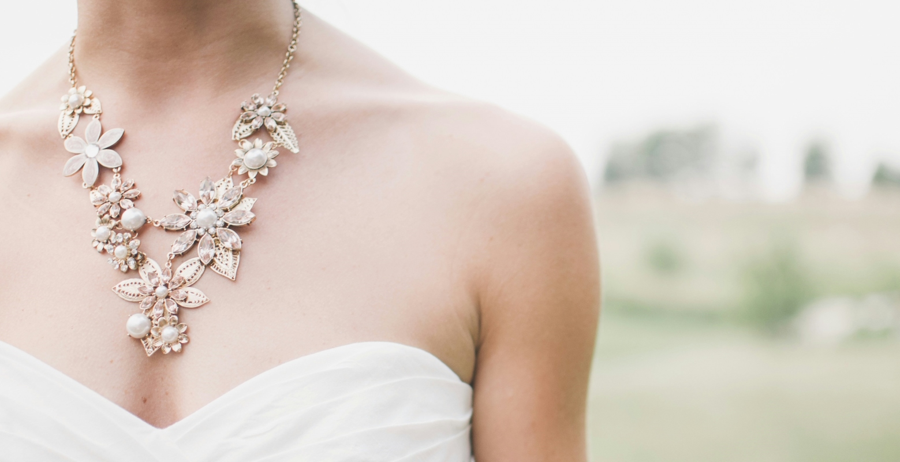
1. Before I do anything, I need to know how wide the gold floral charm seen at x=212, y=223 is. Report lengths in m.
0.044
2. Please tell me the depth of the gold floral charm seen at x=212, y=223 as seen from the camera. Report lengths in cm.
41.8
